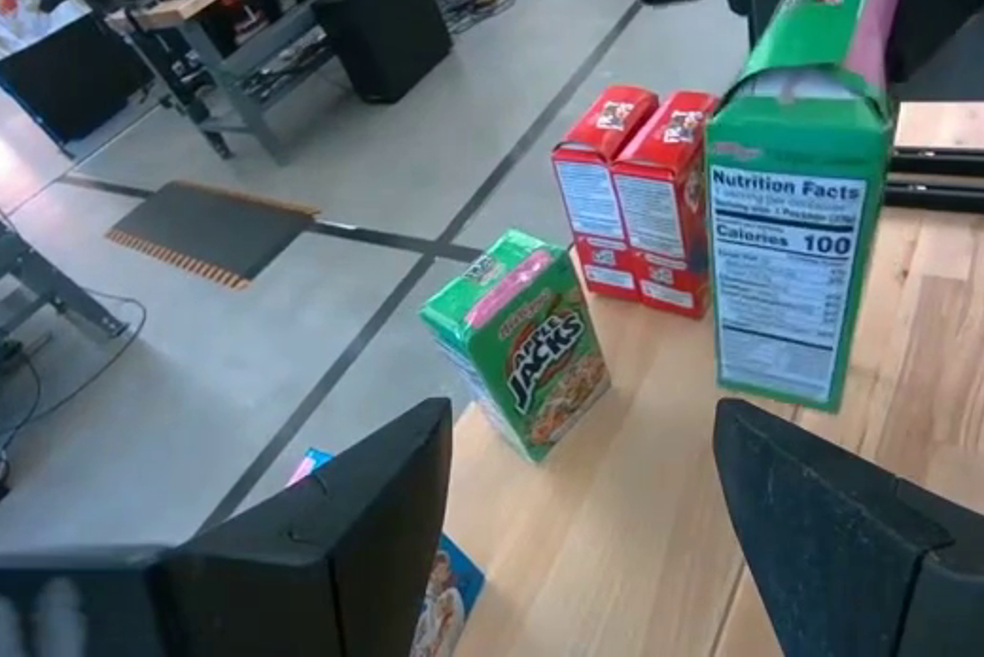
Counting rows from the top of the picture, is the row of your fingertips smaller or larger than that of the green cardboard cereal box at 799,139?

larger

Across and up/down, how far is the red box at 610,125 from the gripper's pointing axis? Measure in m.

0.033m right, 0.040m up

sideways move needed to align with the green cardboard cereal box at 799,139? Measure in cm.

4.7cm right

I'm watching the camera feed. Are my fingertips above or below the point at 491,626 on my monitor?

above

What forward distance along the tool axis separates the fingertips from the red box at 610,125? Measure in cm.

approx. 28.4cm

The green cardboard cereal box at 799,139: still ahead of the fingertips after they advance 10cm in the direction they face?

no

